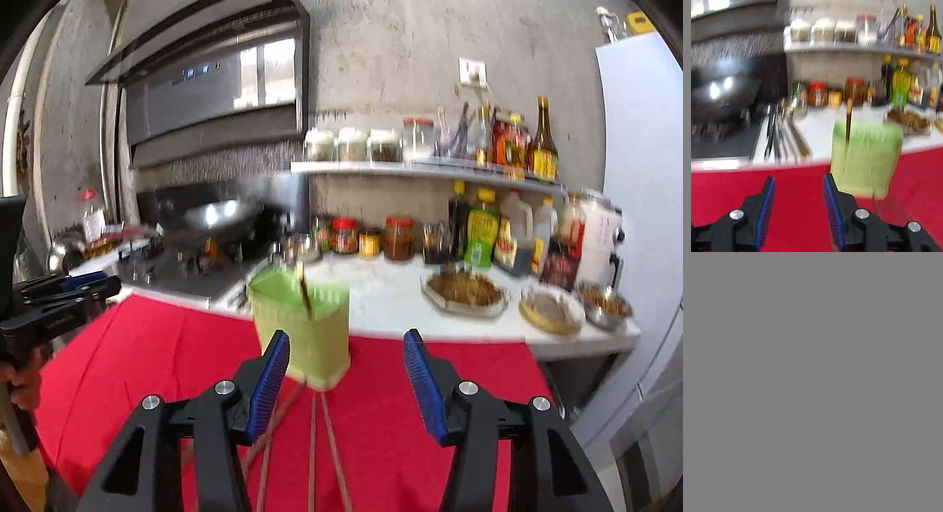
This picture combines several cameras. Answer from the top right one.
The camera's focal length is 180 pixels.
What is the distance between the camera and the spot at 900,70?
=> 786 mm
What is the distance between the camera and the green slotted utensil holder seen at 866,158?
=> 325 mm
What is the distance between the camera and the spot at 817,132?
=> 624 mm
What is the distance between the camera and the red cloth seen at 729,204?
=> 330 mm
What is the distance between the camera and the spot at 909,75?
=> 786 mm
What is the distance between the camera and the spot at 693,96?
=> 613 mm
